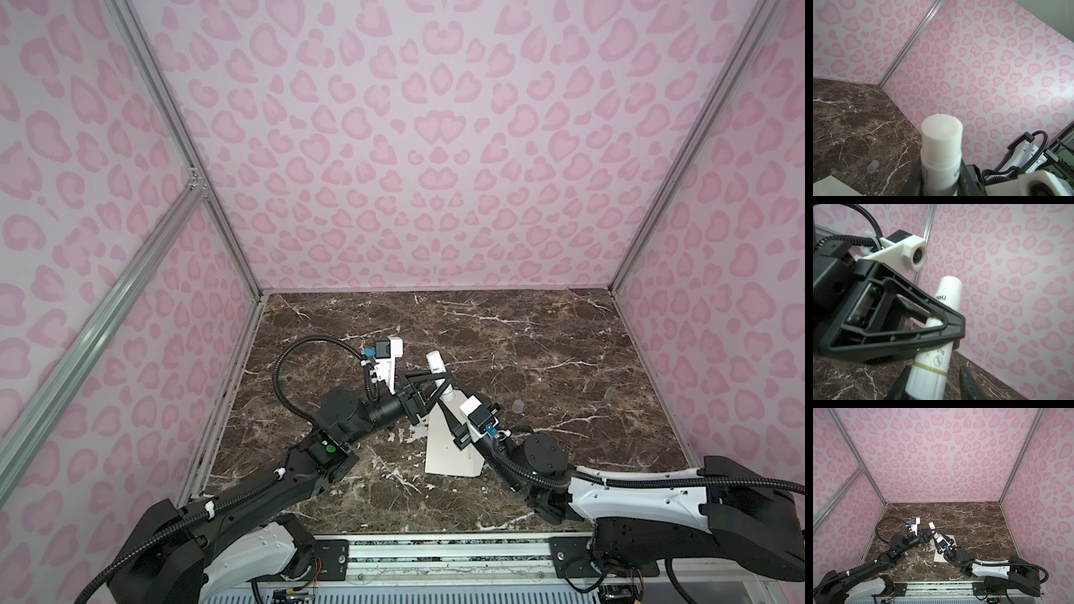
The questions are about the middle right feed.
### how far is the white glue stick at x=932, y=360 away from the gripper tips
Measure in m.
about 0.025 m

